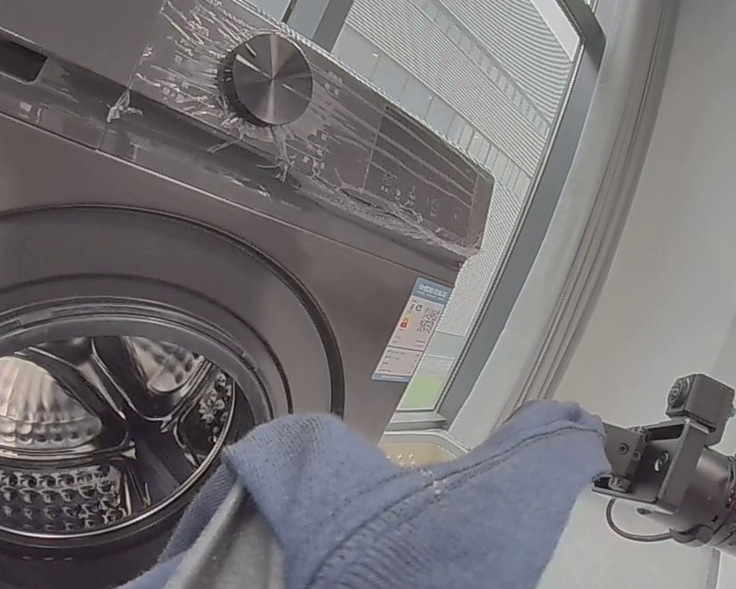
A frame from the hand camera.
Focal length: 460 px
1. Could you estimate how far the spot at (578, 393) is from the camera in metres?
About 2.36 m.
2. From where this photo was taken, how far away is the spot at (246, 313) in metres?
About 0.34 m.
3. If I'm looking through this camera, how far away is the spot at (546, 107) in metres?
About 1.95 m.
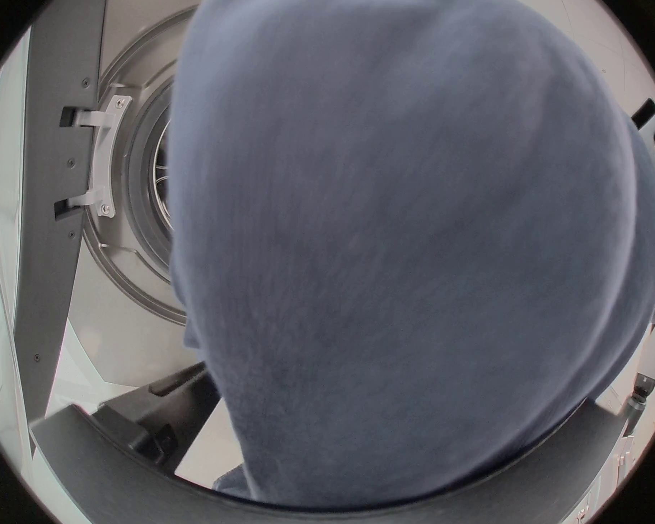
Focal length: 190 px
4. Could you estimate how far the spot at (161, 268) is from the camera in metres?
About 0.18 m.
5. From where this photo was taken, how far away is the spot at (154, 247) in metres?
About 0.17 m.
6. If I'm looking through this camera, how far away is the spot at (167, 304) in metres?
About 0.21 m.
